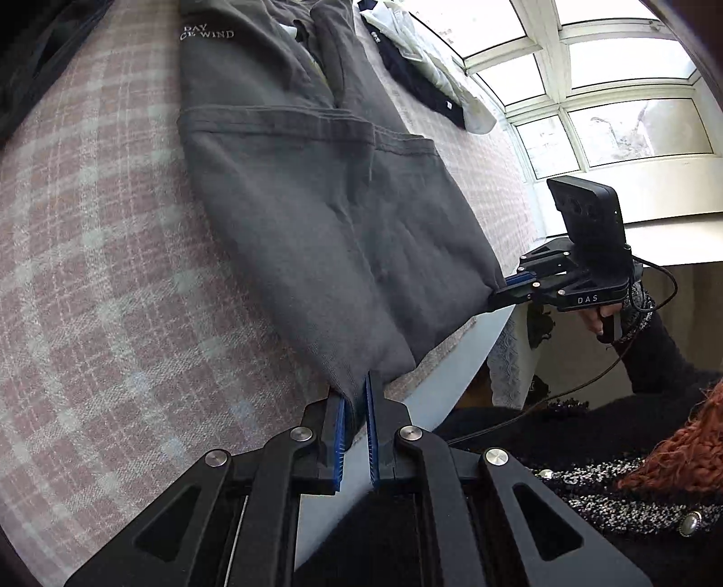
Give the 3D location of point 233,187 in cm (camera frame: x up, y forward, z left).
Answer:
(5.8, 11.8, 6.1)

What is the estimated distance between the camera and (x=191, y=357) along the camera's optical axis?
0.138 metres

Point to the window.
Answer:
[609, 90]

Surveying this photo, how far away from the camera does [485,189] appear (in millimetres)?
516

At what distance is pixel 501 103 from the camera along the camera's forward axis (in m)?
1.043

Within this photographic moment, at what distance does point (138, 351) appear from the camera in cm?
11.3

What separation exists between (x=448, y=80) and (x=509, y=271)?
0.427 m

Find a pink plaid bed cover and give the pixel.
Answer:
(99,270)

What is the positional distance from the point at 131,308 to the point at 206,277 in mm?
50

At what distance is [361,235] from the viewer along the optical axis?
0.169 meters

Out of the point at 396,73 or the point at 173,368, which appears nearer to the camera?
the point at 173,368

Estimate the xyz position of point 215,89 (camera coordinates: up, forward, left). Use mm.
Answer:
(128, 111, 85)

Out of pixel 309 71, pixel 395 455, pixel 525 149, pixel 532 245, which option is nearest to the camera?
pixel 395 455

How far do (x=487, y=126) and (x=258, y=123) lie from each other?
1.783ft

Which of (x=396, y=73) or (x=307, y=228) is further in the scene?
(x=396, y=73)

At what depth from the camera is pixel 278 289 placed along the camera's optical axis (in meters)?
0.125

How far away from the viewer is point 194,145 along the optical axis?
108 millimetres

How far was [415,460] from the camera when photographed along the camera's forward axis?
0.070 metres

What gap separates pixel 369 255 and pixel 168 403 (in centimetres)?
14.9

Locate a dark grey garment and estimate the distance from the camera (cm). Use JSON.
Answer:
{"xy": [316, 216], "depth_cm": 15.1}
